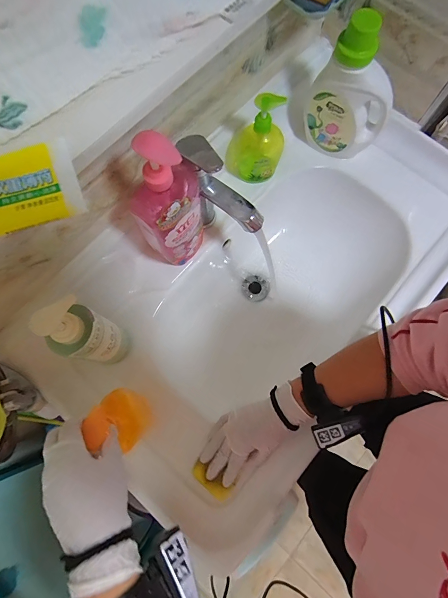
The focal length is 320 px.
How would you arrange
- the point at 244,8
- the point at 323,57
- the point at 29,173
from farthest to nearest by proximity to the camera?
1. the point at 323,57
2. the point at 244,8
3. the point at 29,173

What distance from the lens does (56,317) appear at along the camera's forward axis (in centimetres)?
35.2

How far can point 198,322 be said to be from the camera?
0.685 metres

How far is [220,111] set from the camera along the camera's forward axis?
55.1 centimetres

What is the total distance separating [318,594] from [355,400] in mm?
1077

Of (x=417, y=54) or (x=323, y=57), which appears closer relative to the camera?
(x=417, y=54)

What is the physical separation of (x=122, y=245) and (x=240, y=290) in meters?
0.284

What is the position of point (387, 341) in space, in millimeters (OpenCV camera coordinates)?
(196, 51, 387)

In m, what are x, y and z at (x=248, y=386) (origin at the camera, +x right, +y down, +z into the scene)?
(0.052, 0.183, 0.673)

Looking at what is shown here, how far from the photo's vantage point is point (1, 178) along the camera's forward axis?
21.8cm

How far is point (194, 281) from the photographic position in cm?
69.2

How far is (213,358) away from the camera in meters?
0.676

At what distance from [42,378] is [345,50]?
0.675m

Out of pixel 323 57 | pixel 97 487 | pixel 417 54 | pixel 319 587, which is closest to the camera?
pixel 97 487

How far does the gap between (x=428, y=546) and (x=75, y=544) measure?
0.295m

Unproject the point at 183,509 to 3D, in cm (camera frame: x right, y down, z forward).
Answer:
(-6.1, 32.1, 49.3)

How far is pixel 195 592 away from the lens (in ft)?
0.946

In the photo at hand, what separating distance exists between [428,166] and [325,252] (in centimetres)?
25.3

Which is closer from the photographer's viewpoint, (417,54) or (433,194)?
(417,54)

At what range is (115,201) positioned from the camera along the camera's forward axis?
496 millimetres

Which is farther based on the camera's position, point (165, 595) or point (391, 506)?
point (391, 506)

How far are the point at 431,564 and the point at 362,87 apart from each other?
60.5 centimetres

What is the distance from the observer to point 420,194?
65.5cm
